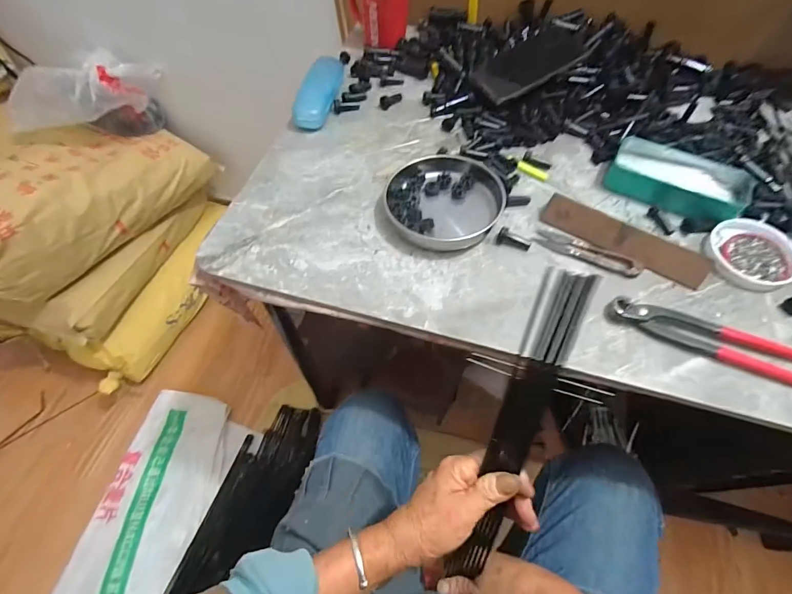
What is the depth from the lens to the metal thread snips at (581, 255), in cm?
44.5
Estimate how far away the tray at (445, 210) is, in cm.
48.1
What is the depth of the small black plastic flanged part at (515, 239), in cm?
45.2
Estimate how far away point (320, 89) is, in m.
0.575
